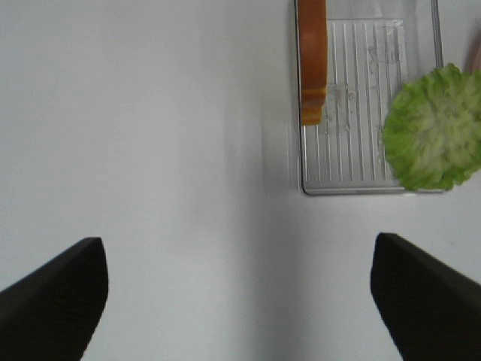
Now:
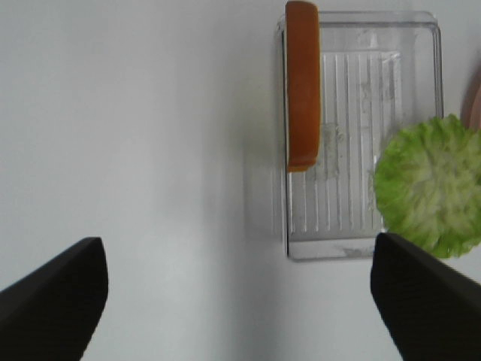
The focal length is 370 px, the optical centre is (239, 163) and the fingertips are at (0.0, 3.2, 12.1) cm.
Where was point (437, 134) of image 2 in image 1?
[438, 84]
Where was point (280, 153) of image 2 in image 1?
[295, 109]
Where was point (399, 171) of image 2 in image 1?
[405, 123]
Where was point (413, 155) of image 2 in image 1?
[418, 106]
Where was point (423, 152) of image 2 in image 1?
[426, 102]
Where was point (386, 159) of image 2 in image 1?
[393, 114]
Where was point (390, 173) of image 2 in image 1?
[397, 126]
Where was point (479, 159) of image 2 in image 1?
[476, 98]
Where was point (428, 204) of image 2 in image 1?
[433, 149]
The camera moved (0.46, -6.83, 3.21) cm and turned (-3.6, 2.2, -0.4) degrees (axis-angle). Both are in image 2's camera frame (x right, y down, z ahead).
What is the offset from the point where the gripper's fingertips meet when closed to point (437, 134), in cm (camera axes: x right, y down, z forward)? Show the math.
Match in image 1: (438, 84)
Lens distortion: small
Corrected for the turn = (438, 84) rotated by (3.6, -2.2, 0.4) degrees = (424, 62)
Shift in y = 62 − 134 = -72 px
Pixels from centre = 62 − 163 = -101 px
Depth = (focal length × move down − pixels from centre × move ahead) / shift = (370 × (-6.83) − (-101) × 3.21) / (-72) = (-2527.1 − (-324.21)) / (-72) = -2202.89 / (-72) = 30.6 cm
Right of the camera ≈ 16.1 cm
Down from the camera ≈ -2.4 cm
Offset = (right, down, depth) − fingertips = (16.1, -2.4, 30.6) − (0.0, 3.2, 12.1) = (16.1, -5.6, 18.5) cm
Would closing now pinch that exact spot? no
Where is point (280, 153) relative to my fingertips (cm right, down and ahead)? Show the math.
Match in image 1: (295, 109)
Lens distortion: small
Corrected for the turn = (295, 109) rotated by (3.6, -2.2, 0.4) degrees = (282, 86)
Shift in y = 86 − 153 = -67 px
Pixels from centre = 86 − 163 = -77 px
Depth = (focal length × move down − pixels from centre × move ahead) / shift = (370 × (-6.83) − (-77) × 3.21) / (-67) = (-2527.1 − (-247.17)) / (-67) = -2279.93 / (-67) = 34.0 cm
Right of the camera = (x − centre x) × depth / focal length = (280 − 239) × 34.0 / 370 = 3.8 cm
Down from the camera = (y − centre y) × depth / focal length = (153 − 163) × 34.0 / 370 = -0.9 cm
Offset = (right, down, depth) − fingertips = (3.8, -0.9, 34.0) − (0.0, 3.2, 12.1) = (3.8, -4.1, 21.9) cm
Would closing now pinch that exact spot? no
